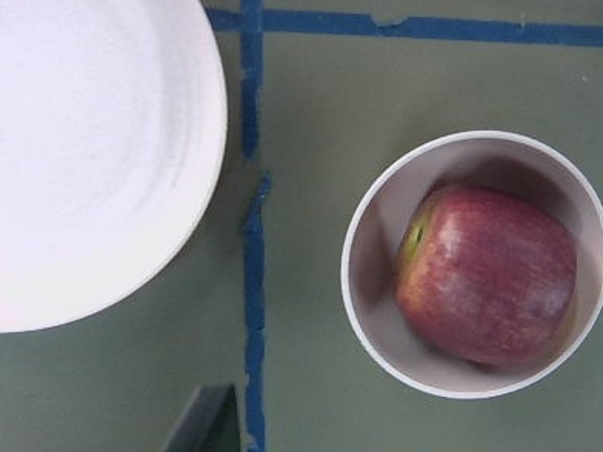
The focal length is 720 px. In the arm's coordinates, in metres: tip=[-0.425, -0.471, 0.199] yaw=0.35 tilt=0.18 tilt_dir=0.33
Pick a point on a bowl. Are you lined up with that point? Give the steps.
Bowl: pixel (357, 308)
Going straight down, the gripper lands at: (368, 239)
Offset right in the image ≈ -0.006 m
Offset up in the image ≈ -0.026 m
Image right, in the arm's axes = (cos(yaw), sin(yaw)) = (cos(0.35), sin(0.35)) = (0.939, 0.343)
Image up, in the arm's axes = (-sin(yaw), cos(yaw)) = (-0.343, 0.939)
Move = offset right × image right + offset up × image up = -0.006 × (0.939, 0.343) + (-0.026) × (-0.343, 0.939) = (0.003, -0.026) m
New position = tip + move = (-0.425, -0.471) + (0.003, -0.026) = (-0.422, -0.497) m
Length of the move = √(0.003² + (-0.026)²) = 0.026 m
Lined up (within 0.02 m)? 0.026 ≥ 0.02, so no
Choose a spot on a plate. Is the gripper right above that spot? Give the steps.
Plate: pixel (34, 94)
Going straight down, the gripper lands at: (368, 239)
Offset right in the image ≈ -0.141 m
Offset up in the image ≈ 0.066 m
Image right, in the arm's axes = (cos(yaw), sin(yaw)) = (cos(0.35), sin(0.35)) = (0.939, 0.343)
Image up, in the arm's axes = (-sin(yaw), cos(yaw)) = (-0.343, 0.939)
Move = offset right × image right + offset up × image up = -0.141 × (0.939, 0.343) + 0.066 × (-0.343, 0.939) = (-0.155, 0.014) m
New position = tip + move = (-0.425, -0.471) + (-0.155, 0.014) = (-0.580, -0.457) m
Length of the move = √((-0.155)² + 0.014²) = 0.156 m
Lined up (within 0.02 m)? 0.156 ≥ 0.02, so no
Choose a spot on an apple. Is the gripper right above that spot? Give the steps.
Apple: pixel (486, 275)
Going straight down, the gripper lands at: (368, 239)
Offset right in the image ≈ 0.045 m
Offset up in the image ≈ -0.009 m
Image right, in the arm's axes = (cos(yaw), sin(yaw)) = (cos(0.35), sin(0.35)) = (0.939, 0.343)
Image up, in the arm's axes = (-sin(yaw), cos(yaw)) = (-0.343, 0.939)
Move = offset right × image right + offset up × image up = 0.045 × (0.939, 0.343) + (-0.009) × (-0.343, 0.939) = (0.045, 0.007) m
New position = tip + move = (-0.425, -0.471) + (0.045, 0.007) = (-0.380, -0.464) m
Length of the move = √(0.045² + 0.007²) = 0.046 m
Lined up (within 0.02 m)? 0.046 ≥ 0.02, so no
